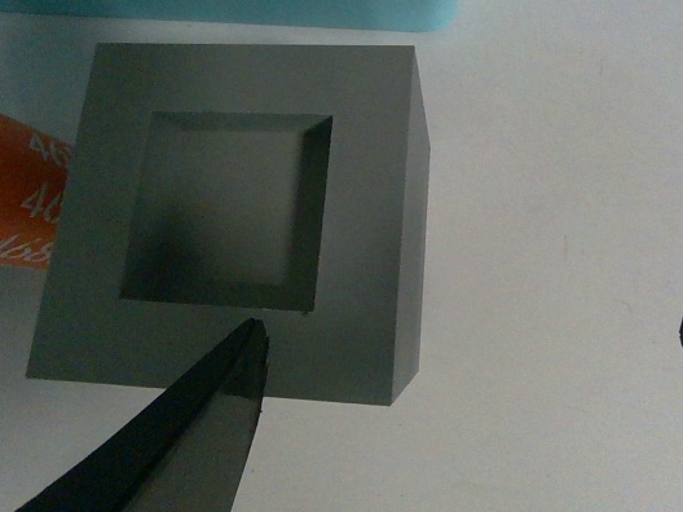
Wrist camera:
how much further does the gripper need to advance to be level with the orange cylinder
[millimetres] Roughly 62mm.
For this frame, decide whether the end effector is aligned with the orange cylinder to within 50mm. Nope.
